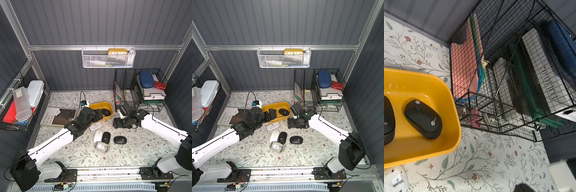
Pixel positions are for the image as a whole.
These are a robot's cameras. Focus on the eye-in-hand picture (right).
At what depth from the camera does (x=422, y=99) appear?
0.35 metres

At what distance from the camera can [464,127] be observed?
41.9cm

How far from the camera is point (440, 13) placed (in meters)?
0.47

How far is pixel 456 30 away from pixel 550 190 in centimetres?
61.4

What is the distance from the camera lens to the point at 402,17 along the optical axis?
1.458ft

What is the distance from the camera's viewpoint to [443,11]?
468 mm

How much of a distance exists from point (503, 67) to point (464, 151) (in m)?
0.37

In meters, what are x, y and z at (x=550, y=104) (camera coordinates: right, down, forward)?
(0.181, 0.024, 0.470)

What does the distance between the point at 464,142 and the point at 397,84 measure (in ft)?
0.71

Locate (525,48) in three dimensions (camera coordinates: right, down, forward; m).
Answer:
(0.145, -0.148, 0.579)

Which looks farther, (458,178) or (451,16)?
(451,16)

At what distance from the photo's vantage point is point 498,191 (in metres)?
0.41

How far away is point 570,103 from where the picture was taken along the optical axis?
43.6 cm

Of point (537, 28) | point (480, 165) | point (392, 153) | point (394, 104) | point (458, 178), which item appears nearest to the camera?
point (392, 153)

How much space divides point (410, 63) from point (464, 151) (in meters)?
0.26

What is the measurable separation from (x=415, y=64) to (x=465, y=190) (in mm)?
324

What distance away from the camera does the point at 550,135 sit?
2.202 ft

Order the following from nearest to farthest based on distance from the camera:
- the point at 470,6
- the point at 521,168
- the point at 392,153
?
the point at 392,153, the point at 470,6, the point at 521,168

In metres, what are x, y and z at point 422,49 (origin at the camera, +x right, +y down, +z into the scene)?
(-0.172, -0.132, 0.432)

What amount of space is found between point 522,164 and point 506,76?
11.36 inches

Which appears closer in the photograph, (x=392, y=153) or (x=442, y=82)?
(x=392, y=153)

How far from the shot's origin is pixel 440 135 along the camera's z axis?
33.5 centimetres

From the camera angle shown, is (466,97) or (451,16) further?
(451,16)
